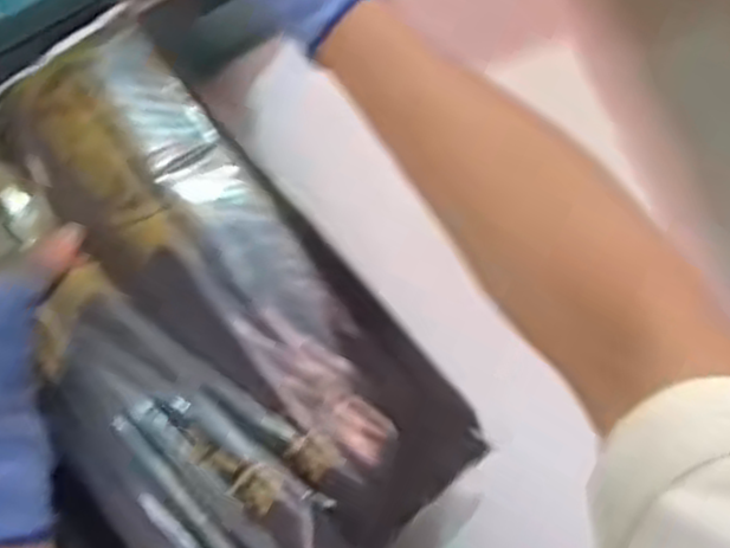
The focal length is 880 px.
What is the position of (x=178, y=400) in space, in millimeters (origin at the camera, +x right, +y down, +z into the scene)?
(-78, 51, 401)

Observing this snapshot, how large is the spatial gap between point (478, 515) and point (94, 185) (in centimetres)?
25.9

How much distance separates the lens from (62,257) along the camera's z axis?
41.0 cm

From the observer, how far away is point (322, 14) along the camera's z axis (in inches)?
14.67

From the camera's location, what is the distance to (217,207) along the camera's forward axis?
0.421 meters

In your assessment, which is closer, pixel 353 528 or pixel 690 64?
pixel 353 528

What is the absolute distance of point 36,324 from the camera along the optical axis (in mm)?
405

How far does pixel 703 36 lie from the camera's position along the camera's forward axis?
51.6 cm

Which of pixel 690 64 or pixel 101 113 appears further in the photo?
pixel 690 64

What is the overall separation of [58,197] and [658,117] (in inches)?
13.50

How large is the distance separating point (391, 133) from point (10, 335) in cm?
18.0

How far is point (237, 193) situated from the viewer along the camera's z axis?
428 mm

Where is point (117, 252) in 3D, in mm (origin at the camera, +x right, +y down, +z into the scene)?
(-109, -12, 410)

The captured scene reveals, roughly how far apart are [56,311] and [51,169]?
6.4cm

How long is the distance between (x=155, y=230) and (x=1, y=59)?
0.124 m

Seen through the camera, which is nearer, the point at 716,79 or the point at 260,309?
the point at 260,309

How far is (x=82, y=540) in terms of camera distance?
1.415ft

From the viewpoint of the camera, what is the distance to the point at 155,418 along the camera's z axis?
399 millimetres

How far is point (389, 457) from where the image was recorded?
0.409m

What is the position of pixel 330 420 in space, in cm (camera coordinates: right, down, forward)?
(-1.3, 6.2, 40.5)

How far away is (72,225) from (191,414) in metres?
0.101
